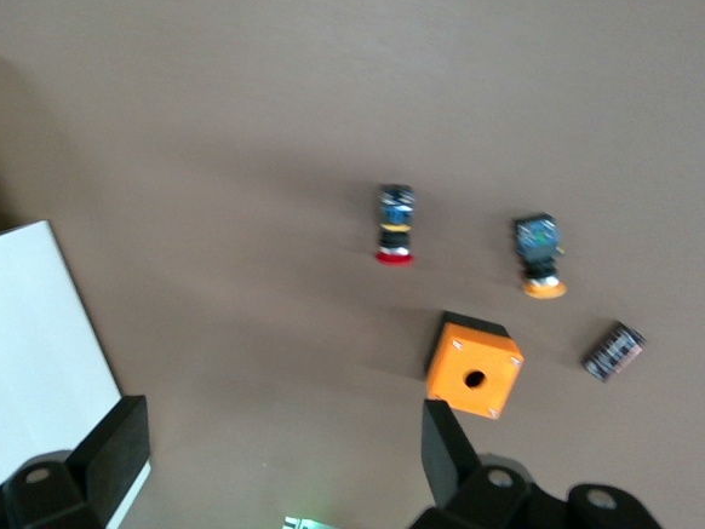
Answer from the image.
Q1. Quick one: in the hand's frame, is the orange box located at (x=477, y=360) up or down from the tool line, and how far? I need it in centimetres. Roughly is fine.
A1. Move 9 centimetres down.

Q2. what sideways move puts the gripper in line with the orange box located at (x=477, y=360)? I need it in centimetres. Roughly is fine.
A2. I'd say 17 centimetres to the right.

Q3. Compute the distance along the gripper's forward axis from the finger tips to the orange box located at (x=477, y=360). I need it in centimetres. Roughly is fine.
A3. About 29 centimetres.

